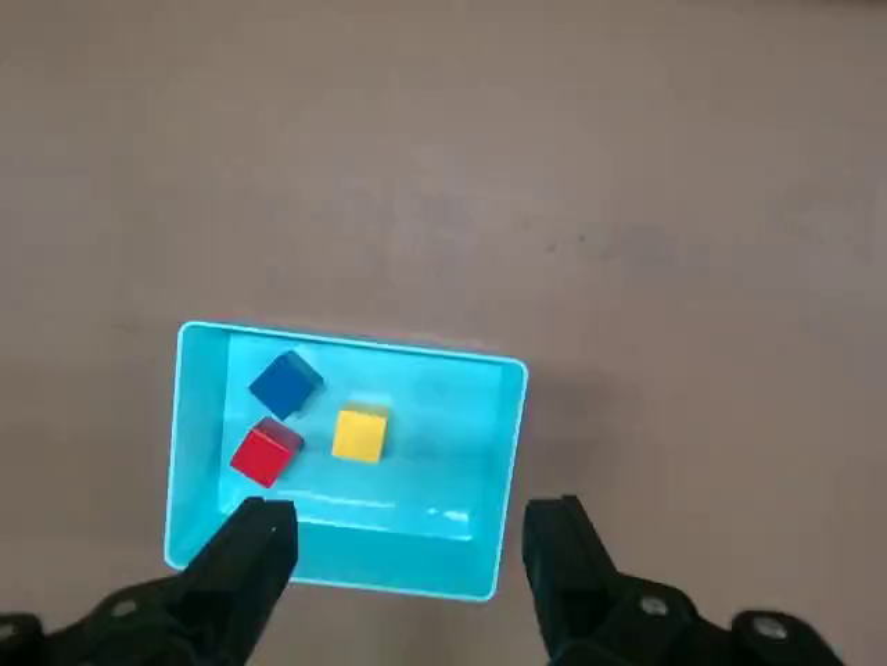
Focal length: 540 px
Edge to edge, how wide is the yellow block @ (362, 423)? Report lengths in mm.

49

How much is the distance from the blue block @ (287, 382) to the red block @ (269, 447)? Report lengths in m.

0.071

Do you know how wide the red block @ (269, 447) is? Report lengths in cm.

4.9

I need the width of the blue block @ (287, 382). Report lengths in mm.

58

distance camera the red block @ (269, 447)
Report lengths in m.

0.546

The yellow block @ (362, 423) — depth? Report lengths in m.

0.548

